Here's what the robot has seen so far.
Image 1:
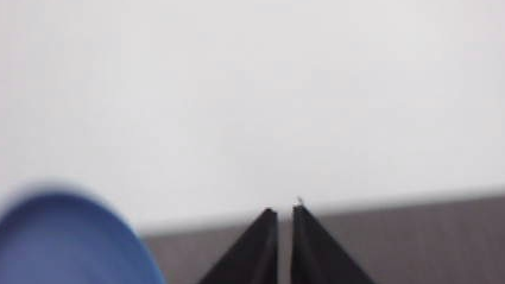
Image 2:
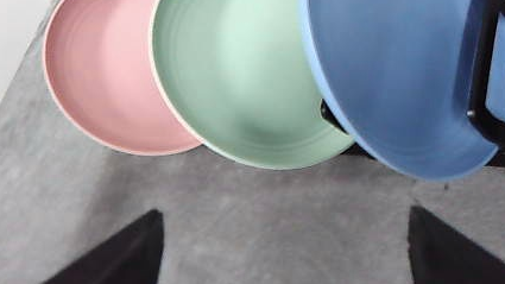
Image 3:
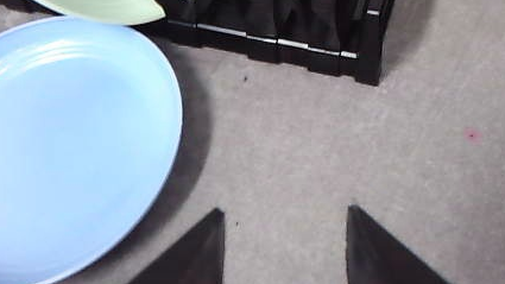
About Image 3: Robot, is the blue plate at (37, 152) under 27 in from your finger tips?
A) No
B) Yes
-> B)
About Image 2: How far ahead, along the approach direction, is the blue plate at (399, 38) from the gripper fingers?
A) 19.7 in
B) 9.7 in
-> B)
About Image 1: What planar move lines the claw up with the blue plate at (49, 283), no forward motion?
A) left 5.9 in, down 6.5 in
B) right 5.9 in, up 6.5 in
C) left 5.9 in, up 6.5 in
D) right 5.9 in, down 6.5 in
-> A)
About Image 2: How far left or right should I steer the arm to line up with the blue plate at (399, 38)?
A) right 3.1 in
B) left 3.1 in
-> A)
